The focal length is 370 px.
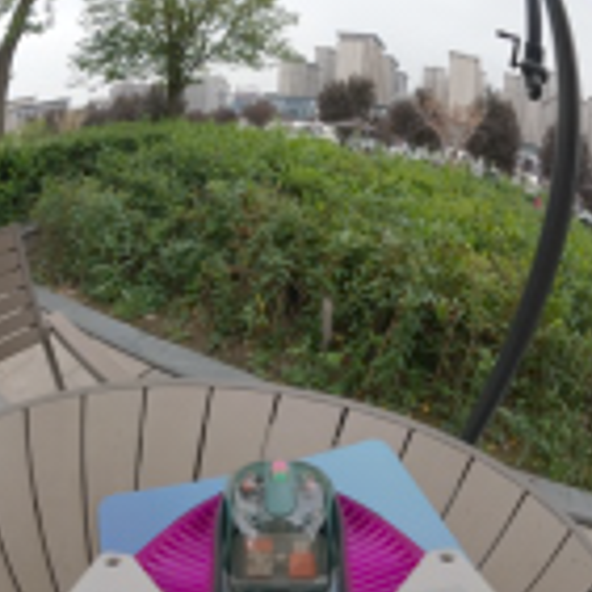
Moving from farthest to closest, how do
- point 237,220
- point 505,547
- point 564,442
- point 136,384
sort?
point 237,220 > point 564,442 > point 136,384 > point 505,547

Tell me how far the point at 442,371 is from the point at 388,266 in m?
0.47

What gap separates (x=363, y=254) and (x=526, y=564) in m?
1.33

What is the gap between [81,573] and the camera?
16.5cm

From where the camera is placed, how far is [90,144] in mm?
2813

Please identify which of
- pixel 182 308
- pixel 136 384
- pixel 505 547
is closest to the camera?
pixel 505 547

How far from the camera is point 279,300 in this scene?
1659 mm

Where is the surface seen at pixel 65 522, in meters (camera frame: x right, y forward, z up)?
(-0.179, 0.198, -0.165)

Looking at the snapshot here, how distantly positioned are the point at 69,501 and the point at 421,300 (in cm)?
125.2

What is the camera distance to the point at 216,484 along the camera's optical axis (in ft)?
0.83

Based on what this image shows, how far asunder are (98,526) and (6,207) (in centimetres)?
322.0

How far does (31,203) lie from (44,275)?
85.9cm

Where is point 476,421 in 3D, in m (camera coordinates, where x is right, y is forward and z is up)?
(0.410, 0.718, -0.265)

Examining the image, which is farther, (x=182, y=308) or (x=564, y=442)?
(x=182, y=308)

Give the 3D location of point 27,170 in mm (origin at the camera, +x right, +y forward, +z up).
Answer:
(-2248, 2371, 1215)

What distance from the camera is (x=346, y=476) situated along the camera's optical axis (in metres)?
0.28

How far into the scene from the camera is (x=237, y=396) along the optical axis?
1.188ft

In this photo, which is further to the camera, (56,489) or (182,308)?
(182,308)

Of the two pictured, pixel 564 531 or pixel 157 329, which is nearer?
pixel 564 531

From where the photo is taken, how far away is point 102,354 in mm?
597

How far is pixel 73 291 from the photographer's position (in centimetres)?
211.8

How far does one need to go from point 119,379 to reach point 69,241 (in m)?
2.01

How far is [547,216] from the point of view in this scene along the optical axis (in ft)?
1.68
